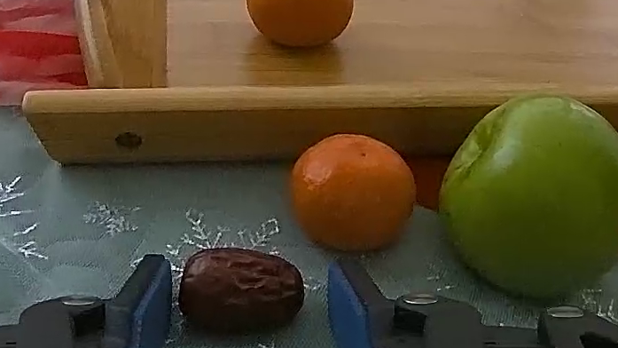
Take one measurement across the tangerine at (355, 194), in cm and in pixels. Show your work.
Real span ≈ 3.6 cm
Edge pixels: (289, 181), (414, 206)
Apparent span = √((414 - 289)² + (206 - 181)²) = 127 px
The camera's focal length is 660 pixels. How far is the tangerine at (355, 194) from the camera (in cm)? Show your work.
Distance from the camera = focal length · real span / apparent span = 660 · 3.6 / 127 = 18.7 cm
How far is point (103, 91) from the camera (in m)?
0.20
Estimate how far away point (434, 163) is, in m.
0.21
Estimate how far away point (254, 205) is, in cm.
19.6
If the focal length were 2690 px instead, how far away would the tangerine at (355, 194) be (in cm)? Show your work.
Distance from the camera = focal length · real span / apparent span = 2690 · 3.6 / 127 = 76.3 cm
